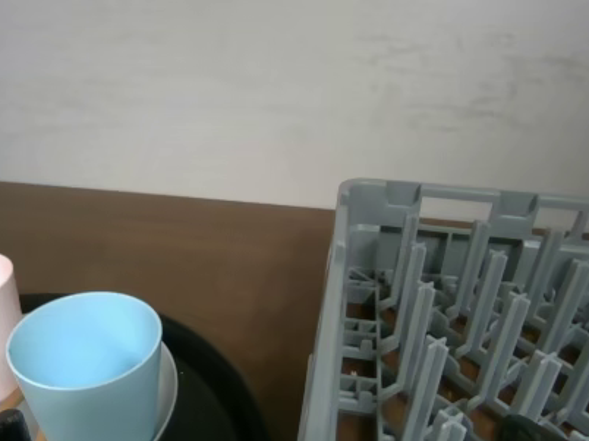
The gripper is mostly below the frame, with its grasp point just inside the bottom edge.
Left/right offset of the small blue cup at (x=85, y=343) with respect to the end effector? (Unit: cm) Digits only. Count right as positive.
-10.0
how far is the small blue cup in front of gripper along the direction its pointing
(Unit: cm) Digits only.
16.0
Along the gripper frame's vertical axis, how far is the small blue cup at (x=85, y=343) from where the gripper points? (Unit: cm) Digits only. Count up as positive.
-8.7
